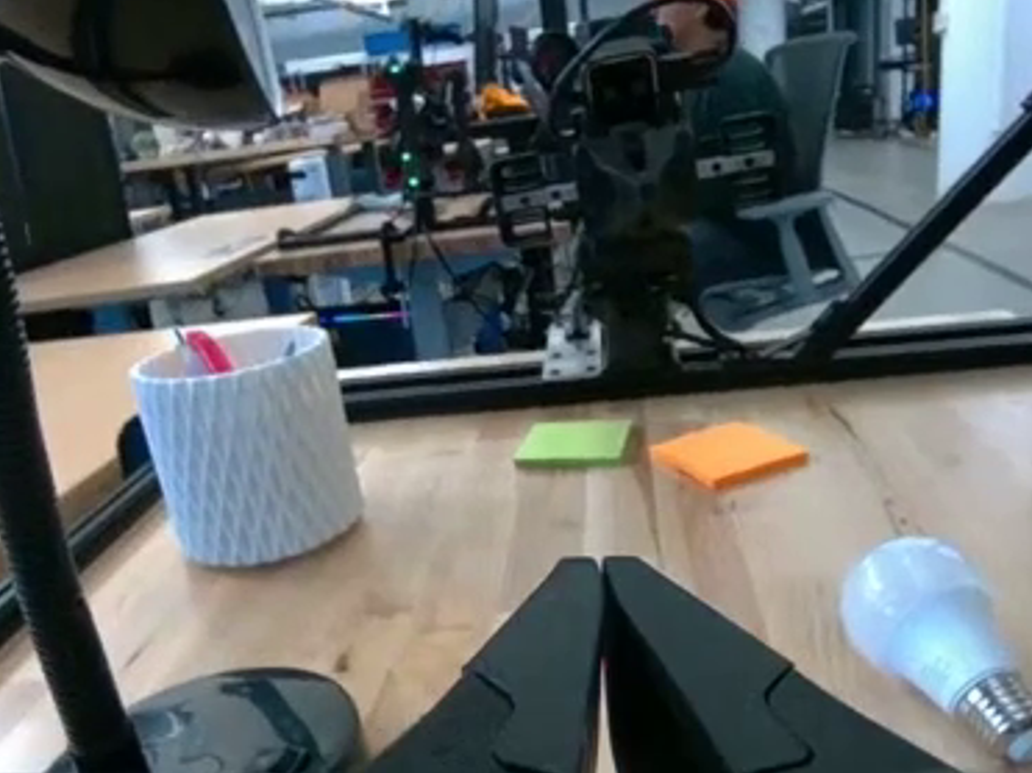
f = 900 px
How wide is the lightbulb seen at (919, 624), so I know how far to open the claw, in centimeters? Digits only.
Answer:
4.3
